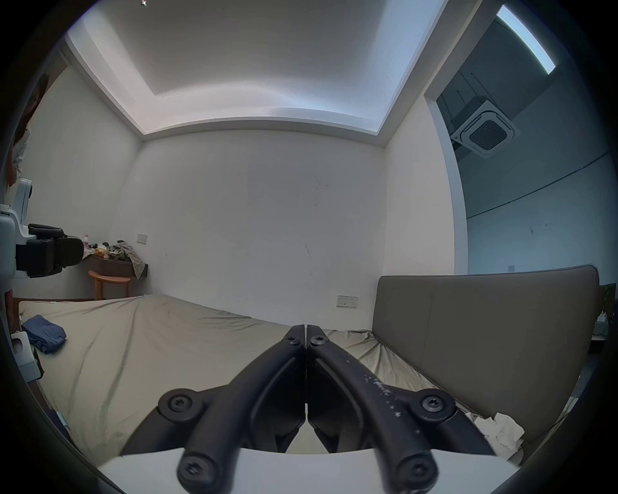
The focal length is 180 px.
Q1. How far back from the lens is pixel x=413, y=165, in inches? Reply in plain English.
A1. In camera coordinates, pixel x=413, y=165 has a depth of 45.5 in.

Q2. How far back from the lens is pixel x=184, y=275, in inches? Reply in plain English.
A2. In camera coordinates, pixel x=184, y=275 has a depth of 56.6 in.

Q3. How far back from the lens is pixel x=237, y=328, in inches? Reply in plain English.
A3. In camera coordinates, pixel x=237, y=328 has a depth of 43.4 in.

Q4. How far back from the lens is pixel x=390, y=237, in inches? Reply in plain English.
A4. In camera coordinates, pixel x=390, y=237 has a depth of 58.2 in.

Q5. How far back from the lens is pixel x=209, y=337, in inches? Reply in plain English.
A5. In camera coordinates, pixel x=209, y=337 has a depth of 33.3 in.

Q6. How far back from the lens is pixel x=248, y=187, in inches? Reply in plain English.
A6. In camera coordinates, pixel x=248, y=187 has a depth of 62.2 in.

